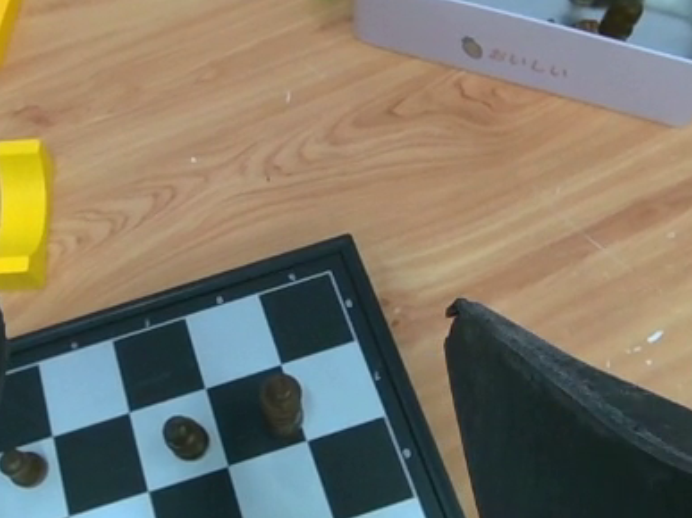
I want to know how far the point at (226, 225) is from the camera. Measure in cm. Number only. 39.6
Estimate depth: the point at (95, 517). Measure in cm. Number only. 32.0
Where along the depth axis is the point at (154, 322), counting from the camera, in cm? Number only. 35.4
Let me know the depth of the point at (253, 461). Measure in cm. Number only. 33.2
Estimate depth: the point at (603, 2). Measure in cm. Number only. 45.8
